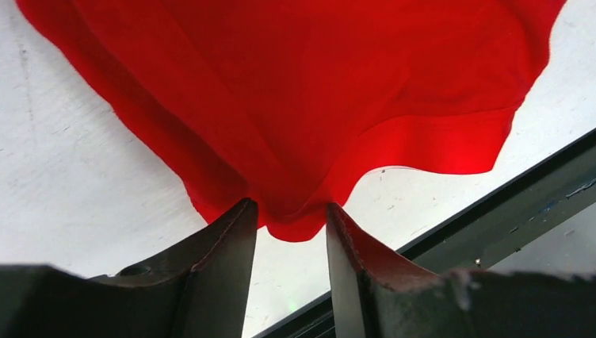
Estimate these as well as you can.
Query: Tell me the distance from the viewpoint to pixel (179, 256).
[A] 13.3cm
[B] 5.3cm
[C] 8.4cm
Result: [C]
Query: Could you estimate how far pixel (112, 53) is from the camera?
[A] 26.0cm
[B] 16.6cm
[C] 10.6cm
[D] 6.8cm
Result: [C]
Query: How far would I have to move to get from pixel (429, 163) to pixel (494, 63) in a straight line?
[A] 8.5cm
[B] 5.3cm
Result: [B]
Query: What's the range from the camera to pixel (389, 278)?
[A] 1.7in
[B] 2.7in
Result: [B]
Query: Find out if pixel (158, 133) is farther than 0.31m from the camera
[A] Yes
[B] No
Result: [B]
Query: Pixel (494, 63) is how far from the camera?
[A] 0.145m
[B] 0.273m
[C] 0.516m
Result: [A]
